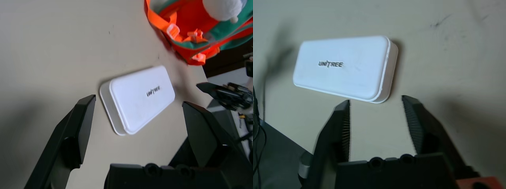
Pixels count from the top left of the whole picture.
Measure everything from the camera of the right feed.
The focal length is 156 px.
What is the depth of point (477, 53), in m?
0.174
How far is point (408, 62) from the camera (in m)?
0.220
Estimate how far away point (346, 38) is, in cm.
26.3
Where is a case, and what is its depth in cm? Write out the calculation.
Pixel: (345, 69)
Edges: (339, 96), (351, 37)
Apparent span = √((351 − 339)² + (96 − 37)²) = 60 px
True span ≈ 9.8 cm
Distance = focal length × true span / apparent span = 156 × 9.8 / 60 = 25.5 cm
